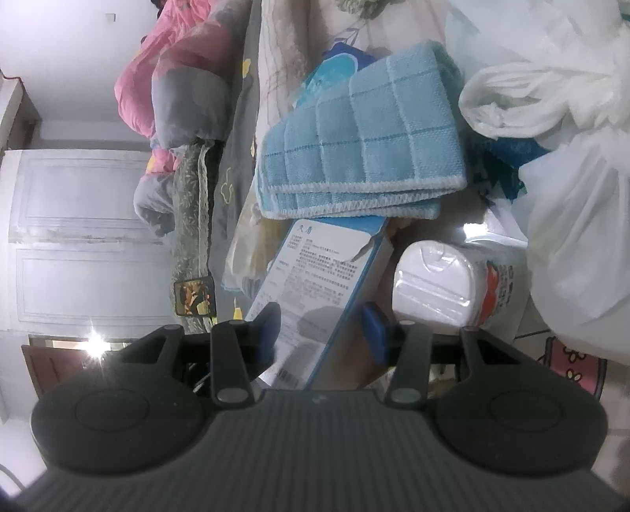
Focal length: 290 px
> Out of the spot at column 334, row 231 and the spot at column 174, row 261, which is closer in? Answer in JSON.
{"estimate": "spot at column 334, row 231"}
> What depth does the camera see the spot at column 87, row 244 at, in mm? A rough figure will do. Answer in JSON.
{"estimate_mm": 2079}
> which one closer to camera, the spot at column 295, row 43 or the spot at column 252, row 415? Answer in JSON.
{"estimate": "spot at column 252, row 415"}
